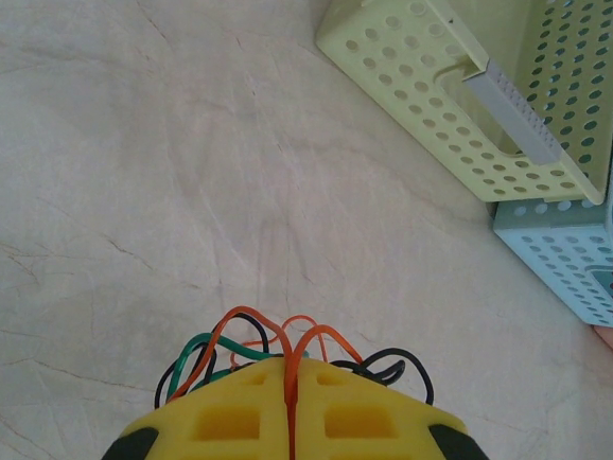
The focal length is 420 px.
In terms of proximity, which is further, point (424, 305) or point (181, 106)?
point (424, 305)

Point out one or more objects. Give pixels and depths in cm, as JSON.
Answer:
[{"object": "table", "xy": [114, 127], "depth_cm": 17.6}]

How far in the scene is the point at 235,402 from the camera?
2.83 inches

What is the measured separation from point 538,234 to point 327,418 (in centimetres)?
29.6

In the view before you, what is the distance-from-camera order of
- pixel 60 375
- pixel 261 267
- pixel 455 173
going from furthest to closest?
pixel 455 173
pixel 261 267
pixel 60 375

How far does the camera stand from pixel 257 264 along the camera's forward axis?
214 mm

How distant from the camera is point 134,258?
0.178 m

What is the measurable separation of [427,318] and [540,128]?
138 mm

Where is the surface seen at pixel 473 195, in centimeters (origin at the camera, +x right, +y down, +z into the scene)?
(13.2, -2.7, 33.4)

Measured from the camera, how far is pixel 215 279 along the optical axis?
7.88 inches

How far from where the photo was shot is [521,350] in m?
0.360

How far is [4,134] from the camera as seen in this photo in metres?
0.152

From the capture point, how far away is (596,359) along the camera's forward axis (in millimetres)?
445

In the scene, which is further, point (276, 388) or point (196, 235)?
point (196, 235)

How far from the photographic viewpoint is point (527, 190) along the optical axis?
29.8 centimetres

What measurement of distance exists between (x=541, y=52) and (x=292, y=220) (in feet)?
0.990

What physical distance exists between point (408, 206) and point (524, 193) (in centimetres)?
8.8

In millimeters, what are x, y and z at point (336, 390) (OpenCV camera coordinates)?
(5, 29, 75)
